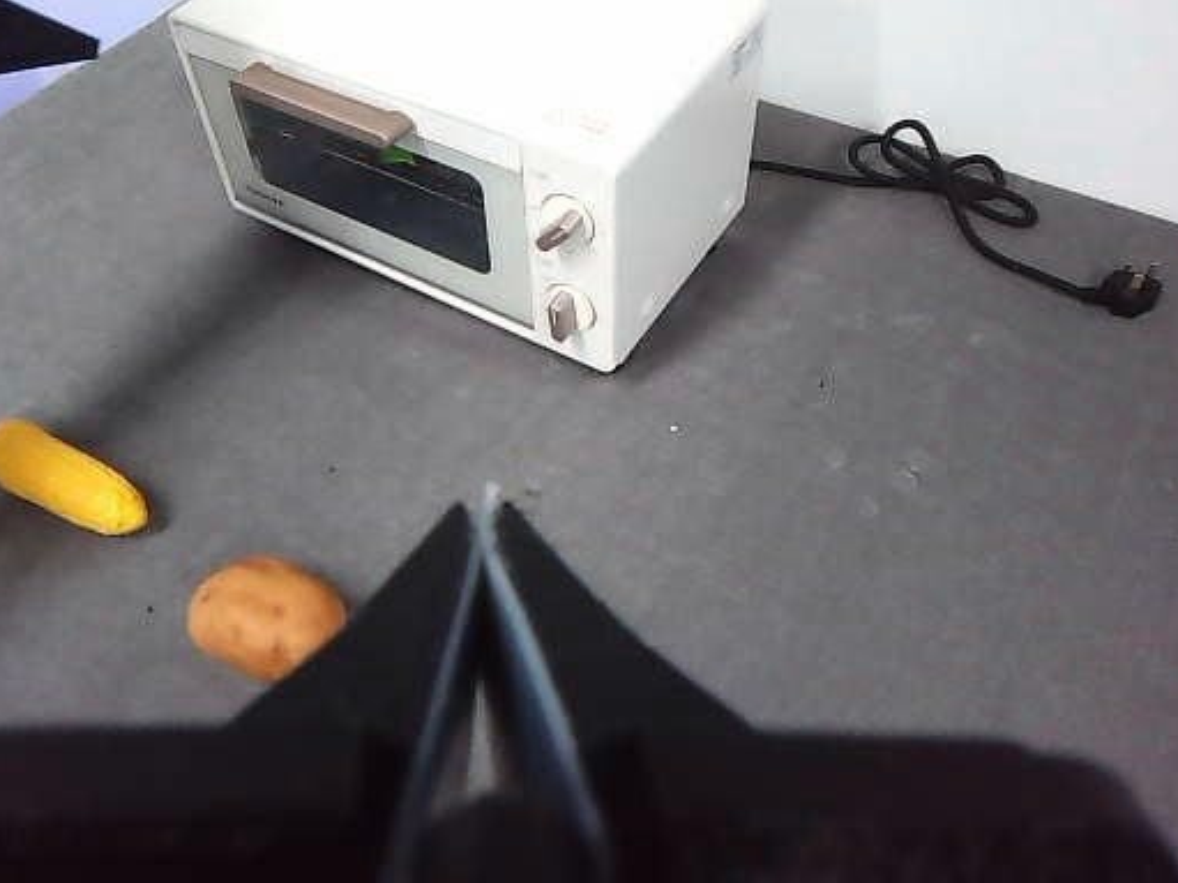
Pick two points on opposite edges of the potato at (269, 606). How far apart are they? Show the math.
True size ≈ 6.6 cm
Endpoints: (218, 658), (306, 570)
Size in the image = √((306 - 218)² + (658 - 570)²) = 124 px
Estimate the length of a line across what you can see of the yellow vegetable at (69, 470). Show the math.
True size ≈ 4.1 cm
Endpoints: (49, 508), (81, 449)
Size in the image = √((81 - 49)² + (508 - 449)²) = 67 px
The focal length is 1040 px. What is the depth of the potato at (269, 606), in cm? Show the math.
Distance = focal length · true size / size in the image = 1040 · 6.6 / 124 = 55.4 cm
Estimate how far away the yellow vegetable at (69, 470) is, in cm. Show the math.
Distance = focal length · true size / size in the image = 1040 · 4.1 / 67 = 63.6 cm
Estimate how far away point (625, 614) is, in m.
0.609
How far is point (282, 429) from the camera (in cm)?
71.8
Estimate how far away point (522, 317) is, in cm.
71.8
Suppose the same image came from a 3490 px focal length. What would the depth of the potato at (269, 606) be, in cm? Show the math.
Distance = focal length · true size / size in the image = 3490 · 6.6 / 124 = 185.8 cm
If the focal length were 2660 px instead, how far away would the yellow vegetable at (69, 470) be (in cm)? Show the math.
Distance = focal length · true size / size in the image = 2660 · 4.1 / 67 = 162.8 cm
